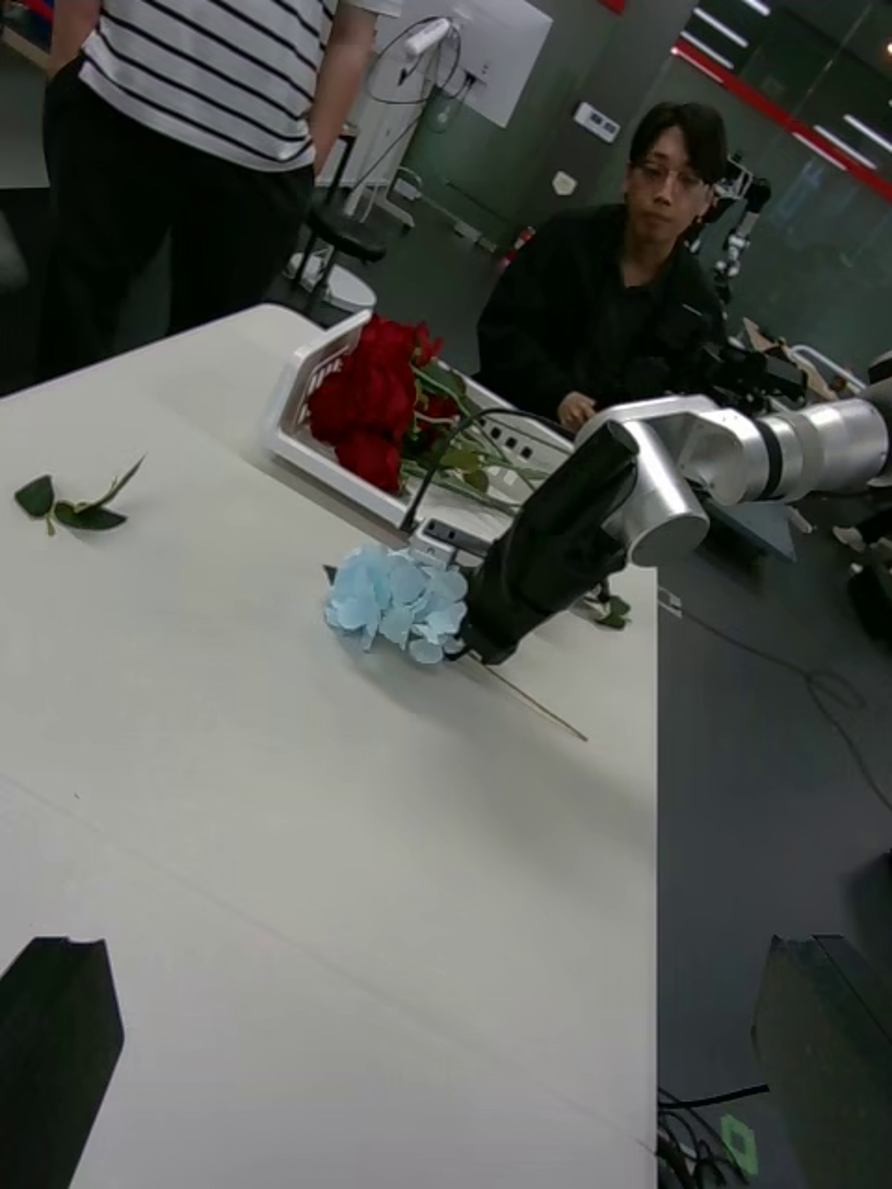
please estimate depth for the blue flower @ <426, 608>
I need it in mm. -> 646 millimetres
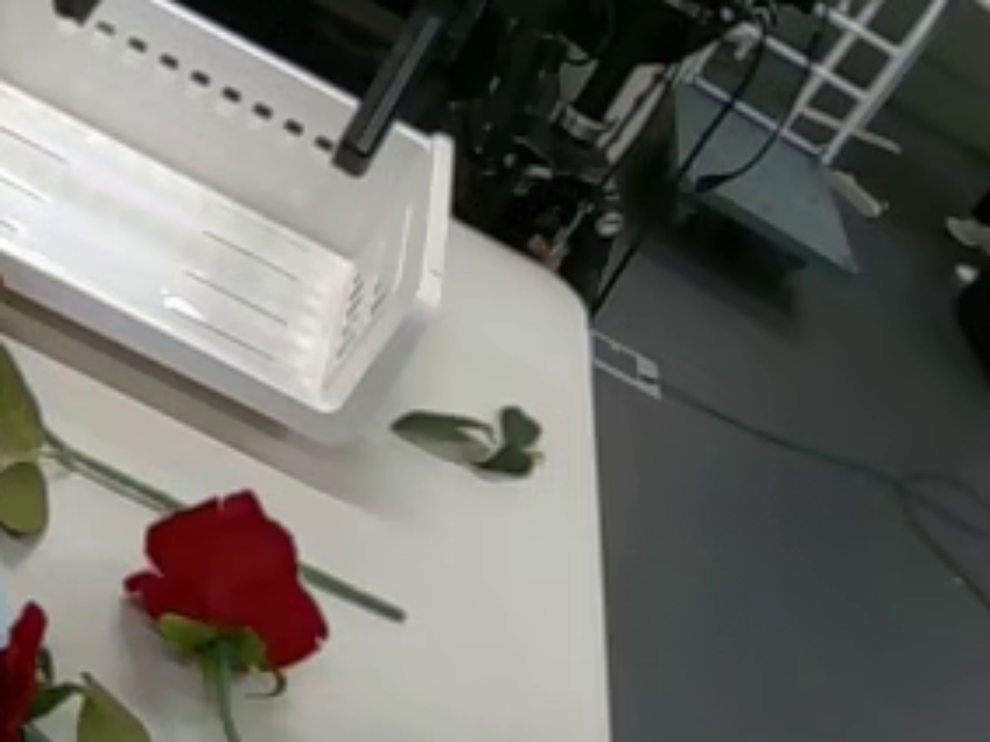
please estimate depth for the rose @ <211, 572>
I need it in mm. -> 608 millimetres
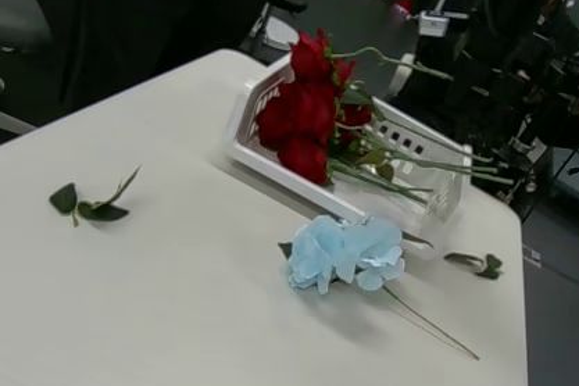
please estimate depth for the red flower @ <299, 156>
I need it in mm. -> 815 millimetres
